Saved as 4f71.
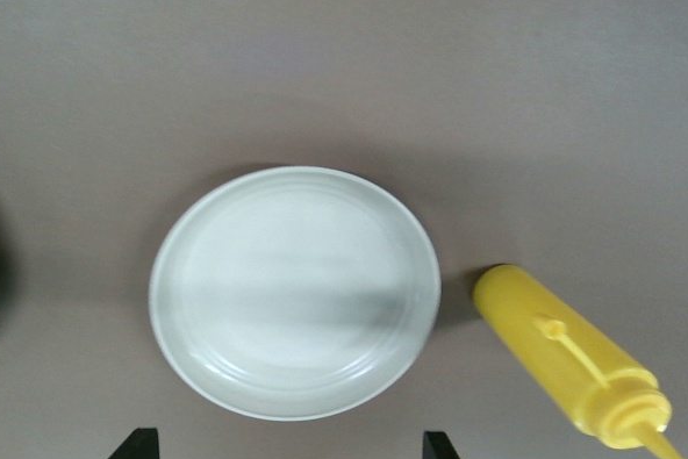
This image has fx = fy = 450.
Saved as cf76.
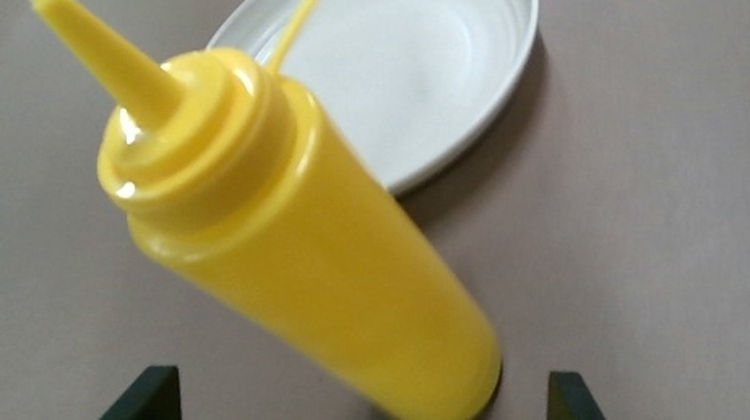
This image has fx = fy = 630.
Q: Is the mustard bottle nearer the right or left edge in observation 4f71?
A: right
